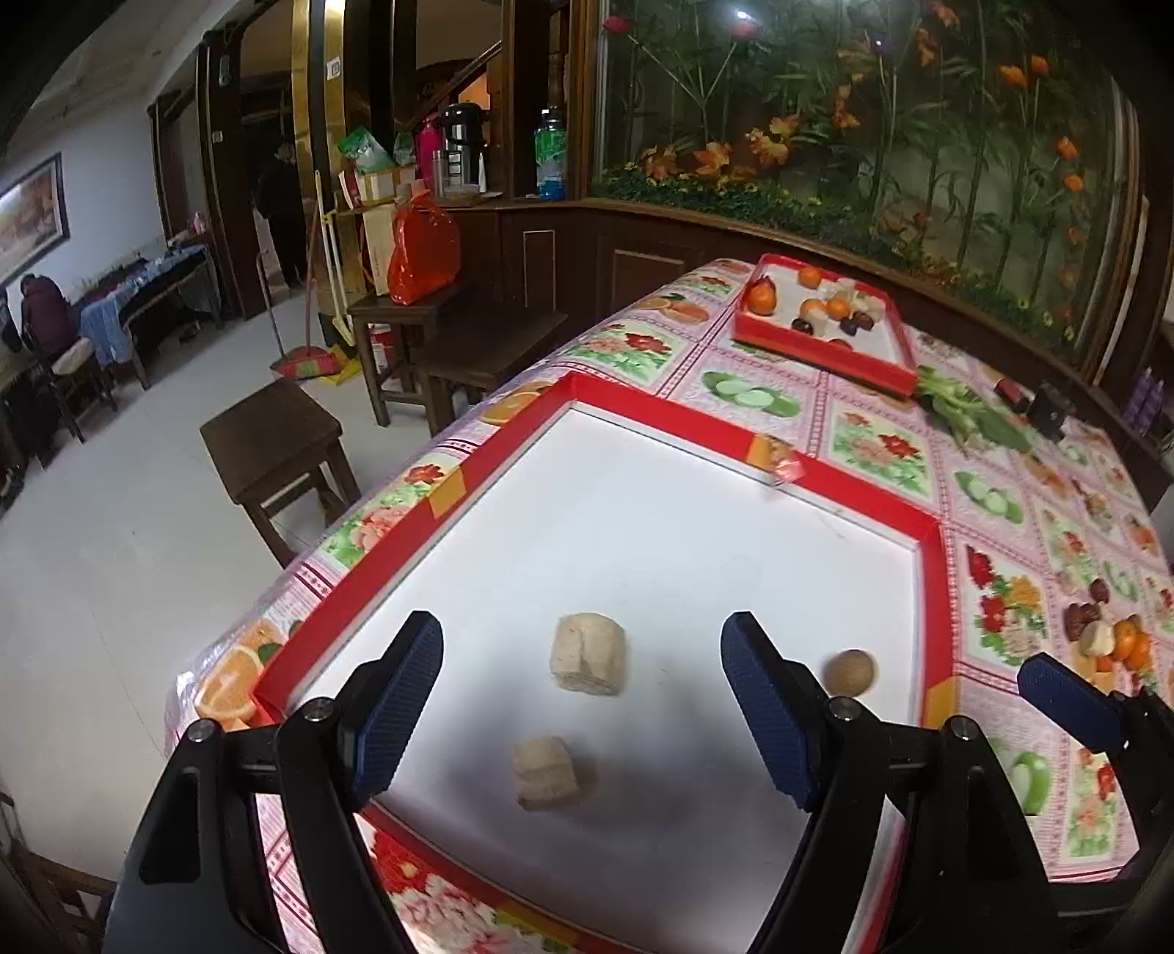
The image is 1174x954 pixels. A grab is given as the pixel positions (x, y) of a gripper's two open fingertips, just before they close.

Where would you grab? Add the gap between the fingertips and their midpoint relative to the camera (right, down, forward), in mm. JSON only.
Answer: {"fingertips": [[484, 781], [608, 776]], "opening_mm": 39, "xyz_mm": [-11, 87, 120]}

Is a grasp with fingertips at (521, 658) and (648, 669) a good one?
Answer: Yes

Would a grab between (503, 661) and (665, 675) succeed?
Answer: Yes

